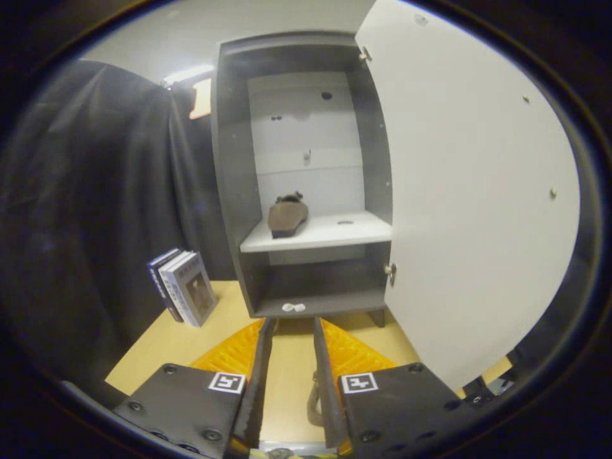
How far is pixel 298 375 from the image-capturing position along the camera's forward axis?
0.376 m

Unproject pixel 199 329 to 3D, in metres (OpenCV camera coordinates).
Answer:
(-0.336, 0.364, 0.528)

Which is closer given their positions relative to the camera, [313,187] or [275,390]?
[275,390]

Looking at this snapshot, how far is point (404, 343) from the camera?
17.27 inches

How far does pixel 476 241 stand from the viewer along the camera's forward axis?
184mm

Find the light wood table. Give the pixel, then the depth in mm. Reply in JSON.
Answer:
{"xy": [172, 344], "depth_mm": 441}

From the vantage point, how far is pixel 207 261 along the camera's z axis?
83.8 cm

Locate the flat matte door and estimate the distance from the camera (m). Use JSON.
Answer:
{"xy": [472, 190], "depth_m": 0.181}

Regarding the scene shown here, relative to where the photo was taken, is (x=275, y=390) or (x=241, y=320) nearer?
(x=275, y=390)

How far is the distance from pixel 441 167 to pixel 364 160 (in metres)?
0.389

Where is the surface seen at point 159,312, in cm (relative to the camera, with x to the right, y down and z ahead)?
(-58.6, 37.6, 61.8)

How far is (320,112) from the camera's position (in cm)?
57.9

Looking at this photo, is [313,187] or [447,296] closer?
[447,296]

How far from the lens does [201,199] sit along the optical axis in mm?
769

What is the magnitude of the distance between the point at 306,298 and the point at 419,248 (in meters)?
0.326

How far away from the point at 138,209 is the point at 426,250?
924mm

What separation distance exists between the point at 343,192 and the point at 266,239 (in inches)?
13.17

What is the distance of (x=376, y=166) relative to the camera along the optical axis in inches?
19.59

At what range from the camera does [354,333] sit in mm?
515

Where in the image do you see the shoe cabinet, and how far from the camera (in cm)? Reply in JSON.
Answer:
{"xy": [233, 190], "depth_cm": 41.6}
